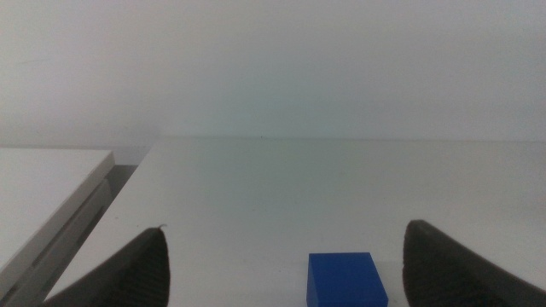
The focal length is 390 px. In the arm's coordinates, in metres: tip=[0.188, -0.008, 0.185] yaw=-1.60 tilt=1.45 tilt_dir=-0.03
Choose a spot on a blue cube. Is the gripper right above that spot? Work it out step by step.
Blue cube: at (346, 280)
Spot straight below the gripper: below the picture
Gap right in the picture ≈ 0.057 m
Gap up in the picture ≈ 0.122 m
Picture right, in the arm's axes = (cos(yaw), sin(yaw)) = (cos(-1.60), sin(-1.60)) = (-0.029, -1.000)
Picture up, in the arm's axes = (-sin(yaw), cos(yaw)) = (1.000, -0.029)
Move = gap right × picture right + gap up × picture up = 0.057 × (-0.029, -1.000) + 0.122 × (1.000, -0.029) = (0.120, -0.061) m
Target = tip + move = (0.188, -0.008) + (0.120, -0.061) = (0.308, -0.069) m
Distance to move = √(0.120² + (-0.061)²) = 0.135 m
Lined up (within 0.02 m)? 0.135 ≥ 0.02, so no
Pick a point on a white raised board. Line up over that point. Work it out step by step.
White raised board: at (43, 200)
Spot straight below the gripper: below the picture
Gap right in the picture ≈ -0.271 m
Gap up in the picture ≈ 0.296 m
Picture right, in the arm's axes = (cos(yaw), sin(yaw)) = (cos(-1.60), sin(-1.60)) = (-0.029, -1.000)
Picture up, in the arm's axes = (-sin(yaw), cos(yaw)) = (1.000, -0.029)
Move = gap right × picture right + gap up × picture up = -0.271 × (-0.029, -1.000) + 0.296 × (1.000, -0.029) = (0.304, 0.262) m
Target = tip + move = (0.188, -0.008) + (0.304, 0.262) = (0.492, 0.254) m
Distance to move = √(0.304² + 0.262²) = 0.401 m
Lined up already (within 0.02 m)? 0.401 ≥ 0.02, so no
